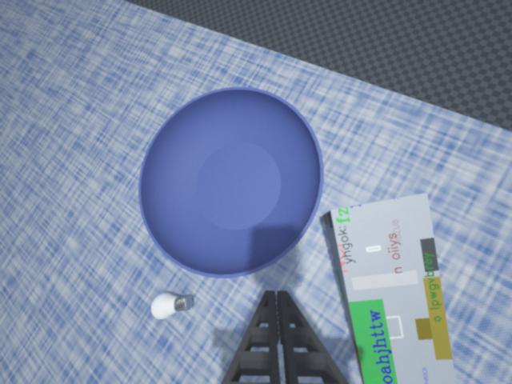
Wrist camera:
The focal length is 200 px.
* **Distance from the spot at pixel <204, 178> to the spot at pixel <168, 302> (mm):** 119 millimeters
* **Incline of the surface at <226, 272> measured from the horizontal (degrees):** 77 deg
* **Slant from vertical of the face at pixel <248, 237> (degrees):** 61 deg
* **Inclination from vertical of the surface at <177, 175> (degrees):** 53 deg
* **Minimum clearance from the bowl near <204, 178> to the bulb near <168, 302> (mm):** 37 millimeters
